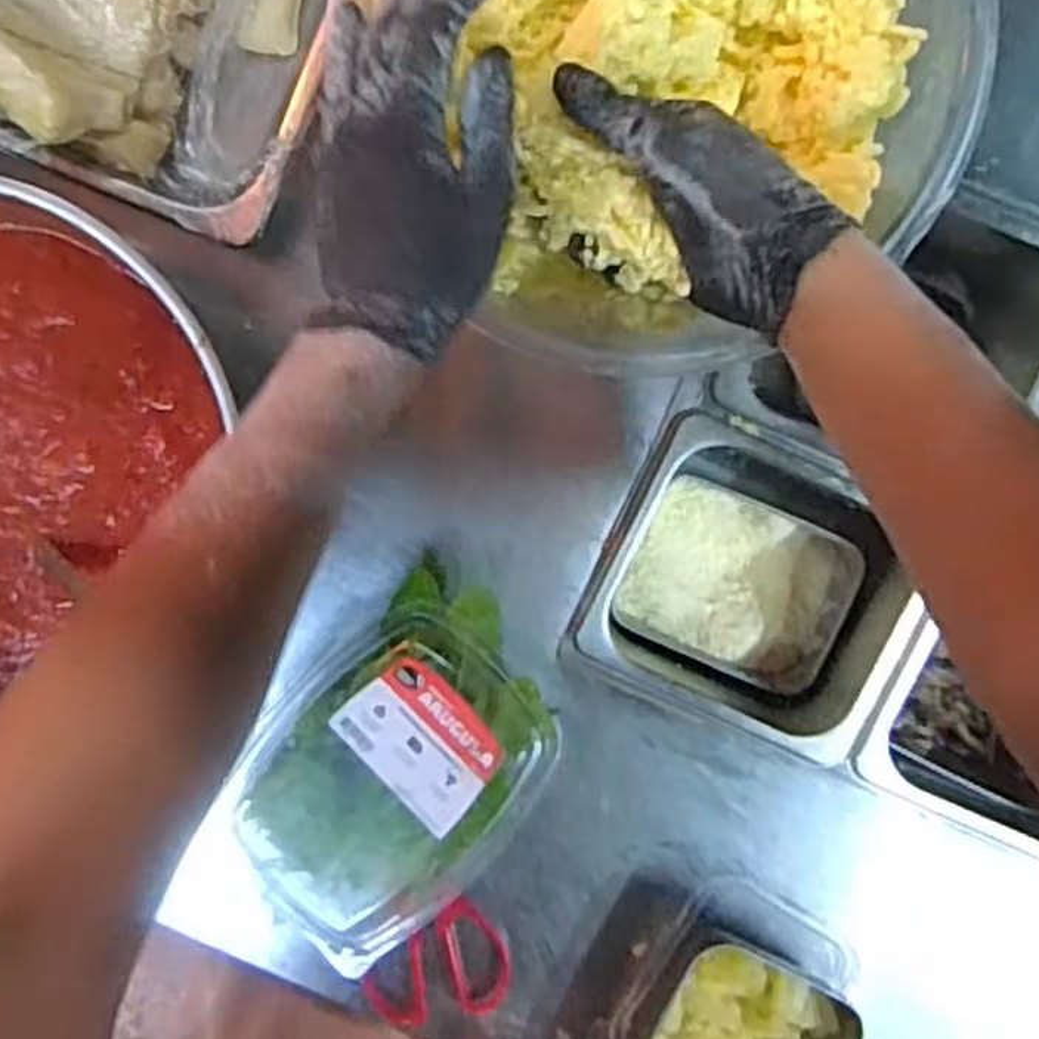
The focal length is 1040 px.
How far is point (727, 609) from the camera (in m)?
0.58
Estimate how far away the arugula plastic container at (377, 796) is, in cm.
58.4
